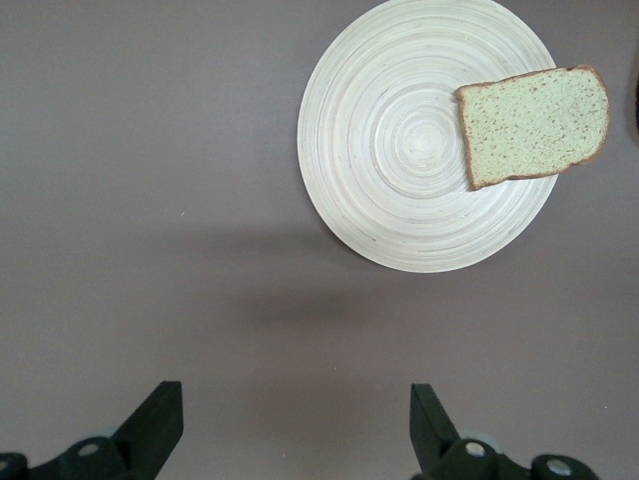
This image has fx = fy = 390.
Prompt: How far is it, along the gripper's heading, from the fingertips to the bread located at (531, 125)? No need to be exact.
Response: 264 millimeters

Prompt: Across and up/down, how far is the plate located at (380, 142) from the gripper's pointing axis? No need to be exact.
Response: right by 78 millimeters, up by 155 millimeters

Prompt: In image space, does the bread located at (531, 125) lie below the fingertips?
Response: no

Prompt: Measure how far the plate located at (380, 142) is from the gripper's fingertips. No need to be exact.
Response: 349 millimeters

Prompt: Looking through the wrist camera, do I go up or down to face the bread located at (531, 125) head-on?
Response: up

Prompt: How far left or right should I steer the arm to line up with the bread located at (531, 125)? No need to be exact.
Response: right by 234 millimeters

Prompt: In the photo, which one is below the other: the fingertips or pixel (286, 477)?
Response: pixel (286, 477)

